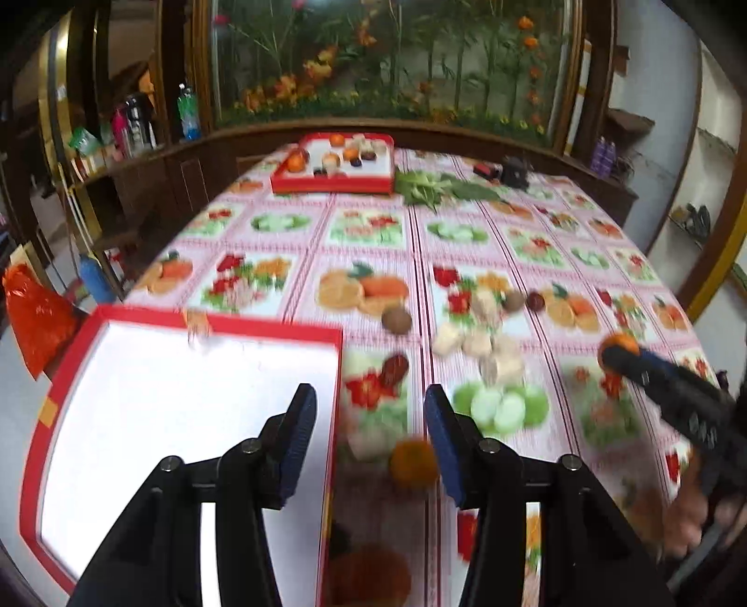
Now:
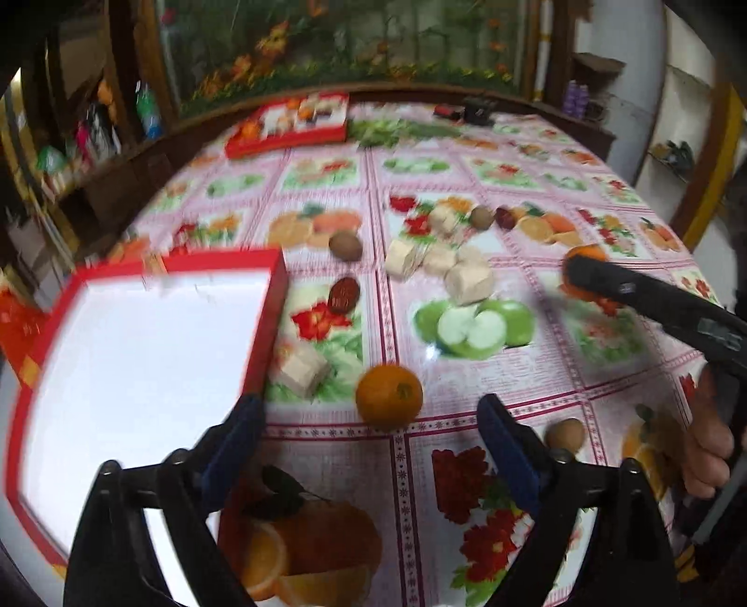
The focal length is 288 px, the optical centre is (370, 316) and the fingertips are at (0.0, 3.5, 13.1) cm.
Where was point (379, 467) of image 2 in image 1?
[415, 522]
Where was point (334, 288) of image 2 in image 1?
[387, 363]
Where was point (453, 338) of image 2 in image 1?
[482, 416]
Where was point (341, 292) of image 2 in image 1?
[394, 368]
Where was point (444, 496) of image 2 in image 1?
[464, 546]
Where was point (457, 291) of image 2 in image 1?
[491, 377]
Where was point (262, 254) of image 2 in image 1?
[322, 331]
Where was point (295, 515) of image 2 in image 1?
[340, 557]
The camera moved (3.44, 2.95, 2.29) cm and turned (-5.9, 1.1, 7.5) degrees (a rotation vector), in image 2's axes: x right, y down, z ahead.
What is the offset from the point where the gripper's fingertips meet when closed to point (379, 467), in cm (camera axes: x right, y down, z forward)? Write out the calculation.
In image 1: (415, 522)
Lens distortion: too large to triangulate
Estimated depth ≈ 12.8 cm
Right of the camera ≈ 0.5 cm
Down from the camera ≈ 7.4 cm
From the fingertips = (right, down, depth) - fingertips = (0.5, 7.4, 12.8) - (0.0, 3.5, 13.1) = (0.5, 3.9, -0.3) cm
Between the fingers? no
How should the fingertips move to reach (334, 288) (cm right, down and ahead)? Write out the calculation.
In image 1: (387, 363)
Lens distortion: small
With the camera's turn undone = (387, 363) rotated by (5.9, -1.1, -7.5) degrees = (385, 331)
Shift in x = 385 - 334 = 51 px
Pixels from centre = 385 - 370 = 15 px
Depth = (focal length · move right - pixels from centre · move ahead) / shift = (288 · 3.44 - 15 · 2.29) / 51 = (990.72 - 34.35) / 51 = 956.37 / 51 = 18.8 cm
Right of the camera = (x - centre x) · depth / focal length = (334 - 370) · 18.8 / 288 = -2.4 cm
Down from the camera = (y - centre y) · depth / focal length = (288 - 316) · 18.8 / 288 = -1.8 cm
From the fingertips = (right, down, depth) - fingertips = (-2.4, -1.8, 18.8) - (0.0, 3.5, 13.1) = (-2.4, -5.3, 5.7) cm
Between the fingers? no
